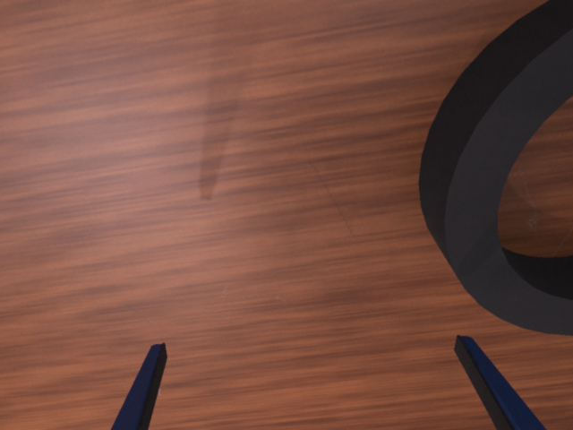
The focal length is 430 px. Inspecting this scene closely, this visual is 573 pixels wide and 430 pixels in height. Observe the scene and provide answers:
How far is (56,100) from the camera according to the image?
0.13 meters

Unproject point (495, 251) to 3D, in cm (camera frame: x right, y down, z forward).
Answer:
(6.1, 1.1, 13.1)

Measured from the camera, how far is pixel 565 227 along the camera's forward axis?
15.6 cm

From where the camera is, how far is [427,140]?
137mm

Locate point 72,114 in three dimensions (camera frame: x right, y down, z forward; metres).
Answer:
(-0.066, -0.031, 0.130)

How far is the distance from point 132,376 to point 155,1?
5.88 inches

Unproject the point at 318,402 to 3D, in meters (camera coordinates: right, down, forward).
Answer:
(0.014, 0.085, 0.197)

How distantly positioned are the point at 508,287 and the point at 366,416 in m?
0.10

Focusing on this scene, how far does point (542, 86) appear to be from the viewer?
108 mm

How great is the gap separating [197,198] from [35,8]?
2.77 inches

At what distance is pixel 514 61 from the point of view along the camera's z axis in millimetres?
110

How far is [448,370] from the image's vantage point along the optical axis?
0.19m

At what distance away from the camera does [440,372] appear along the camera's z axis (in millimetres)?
190

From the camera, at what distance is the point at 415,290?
0.550ft

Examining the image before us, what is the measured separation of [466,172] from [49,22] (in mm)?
121

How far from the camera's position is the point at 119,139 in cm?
13.4
